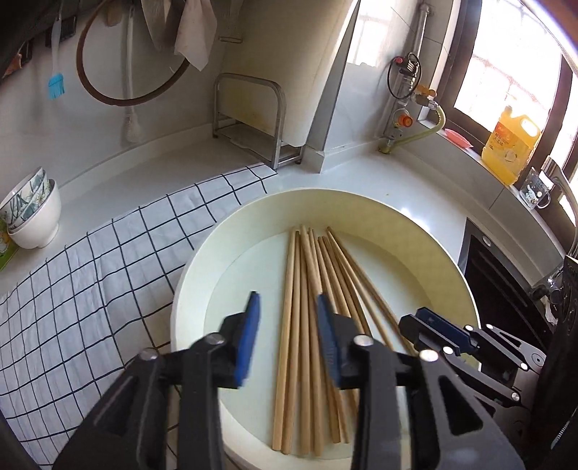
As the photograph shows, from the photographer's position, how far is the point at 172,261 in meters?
0.25

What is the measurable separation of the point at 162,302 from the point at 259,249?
0.420ft

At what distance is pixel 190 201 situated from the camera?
0.30m

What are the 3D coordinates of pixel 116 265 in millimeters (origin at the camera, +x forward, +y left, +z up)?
(224, 225, -30)

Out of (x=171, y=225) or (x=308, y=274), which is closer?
(x=308, y=274)

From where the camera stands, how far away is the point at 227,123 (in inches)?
18.79

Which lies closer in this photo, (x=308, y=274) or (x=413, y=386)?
(x=413, y=386)

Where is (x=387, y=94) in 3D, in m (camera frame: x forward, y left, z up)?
(0.436, -0.255, 0.384)

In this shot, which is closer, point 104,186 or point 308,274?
point 308,274

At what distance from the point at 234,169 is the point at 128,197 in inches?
8.14

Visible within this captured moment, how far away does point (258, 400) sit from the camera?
14.9cm

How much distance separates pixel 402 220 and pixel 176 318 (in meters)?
0.26

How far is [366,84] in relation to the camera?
0.36 metres

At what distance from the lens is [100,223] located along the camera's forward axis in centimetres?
26.4

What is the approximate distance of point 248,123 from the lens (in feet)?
1.27

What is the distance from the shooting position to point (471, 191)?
0.46 m

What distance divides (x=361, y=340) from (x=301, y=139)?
33.3 cm
